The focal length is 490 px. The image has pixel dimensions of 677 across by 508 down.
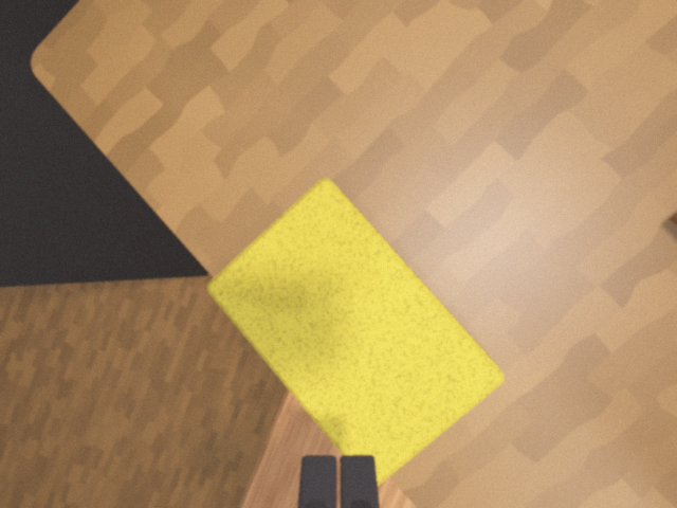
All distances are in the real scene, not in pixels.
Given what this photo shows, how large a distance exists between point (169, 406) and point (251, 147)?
918 millimetres

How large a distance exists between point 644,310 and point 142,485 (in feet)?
3.56

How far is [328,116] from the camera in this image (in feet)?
0.80

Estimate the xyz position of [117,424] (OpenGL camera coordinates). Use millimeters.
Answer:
(-468, -363, -1046)

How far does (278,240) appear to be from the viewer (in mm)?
213

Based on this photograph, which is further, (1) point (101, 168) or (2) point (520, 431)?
(1) point (101, 168)

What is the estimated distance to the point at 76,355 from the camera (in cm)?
106.4

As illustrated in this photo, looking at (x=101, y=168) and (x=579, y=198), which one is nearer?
(x=579, y=198)

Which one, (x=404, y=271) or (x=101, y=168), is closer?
(x=404, y=271)

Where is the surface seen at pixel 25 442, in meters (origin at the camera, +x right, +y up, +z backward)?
(-0.684, -0.413, -1.078)

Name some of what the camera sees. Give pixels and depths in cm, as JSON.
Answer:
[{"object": "sponge", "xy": [353, 331], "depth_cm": 20.7}]

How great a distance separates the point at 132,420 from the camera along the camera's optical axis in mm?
1041

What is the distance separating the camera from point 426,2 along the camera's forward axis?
0.24 meters

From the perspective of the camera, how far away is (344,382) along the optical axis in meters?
0.21

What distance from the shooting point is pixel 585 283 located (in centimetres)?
22.4

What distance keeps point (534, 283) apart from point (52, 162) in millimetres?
494

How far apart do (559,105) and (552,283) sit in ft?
0.27

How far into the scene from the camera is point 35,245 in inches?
21.06
